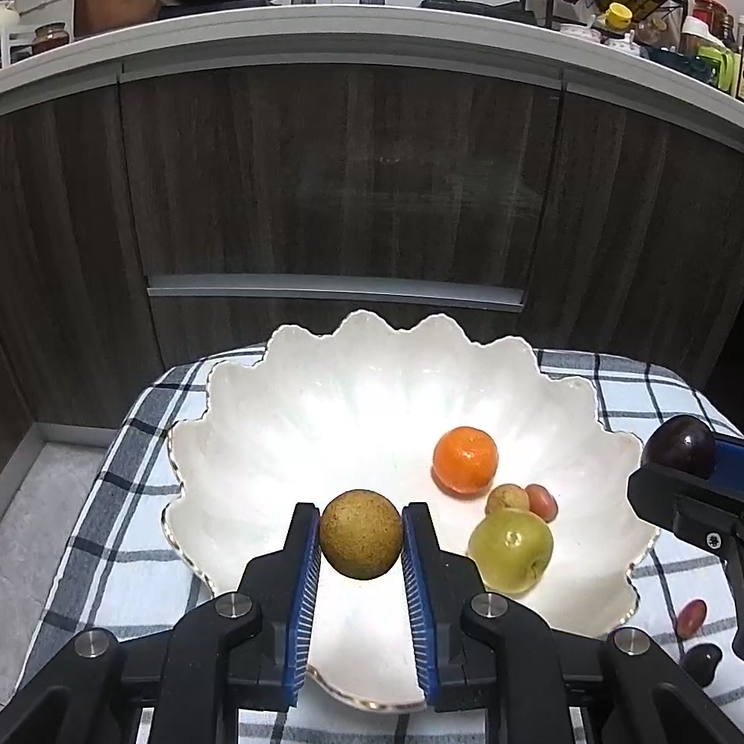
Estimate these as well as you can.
When the bowl @ x=355, y=406 is moved over to the small brownish fruit @ x=358, y=527, does it end up farther from the camera or closer to it?
Closer.
To reach the bowl @ x=355, y=406, which vertical direction in the picture must the small brownish fruit @ x=358, y=527 travel?
Up.
Assess: is the small brownish fruit @ x=358, y=527 narrow enough for a finger spread of 9 millimetres? Write 1 for yes and 0 for no.
0
